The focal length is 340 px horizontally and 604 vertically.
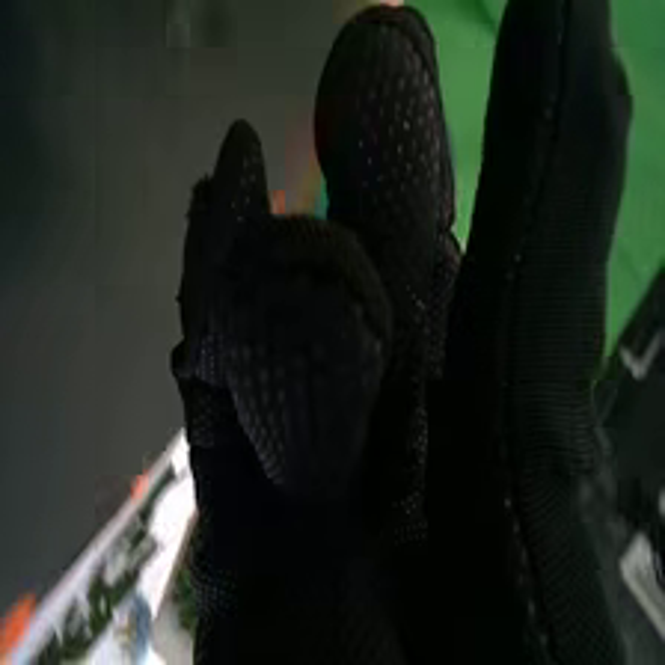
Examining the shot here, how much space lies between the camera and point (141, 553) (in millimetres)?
301

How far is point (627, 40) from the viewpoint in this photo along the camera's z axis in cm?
115.4

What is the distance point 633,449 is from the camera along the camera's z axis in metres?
1.916

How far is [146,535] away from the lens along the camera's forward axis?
0.300 m

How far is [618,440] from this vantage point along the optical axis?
1992mm

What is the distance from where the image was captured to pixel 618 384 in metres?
2.148

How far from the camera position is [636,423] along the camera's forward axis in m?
1.968

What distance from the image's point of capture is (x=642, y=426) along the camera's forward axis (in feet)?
6.371

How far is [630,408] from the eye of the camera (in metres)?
2.028
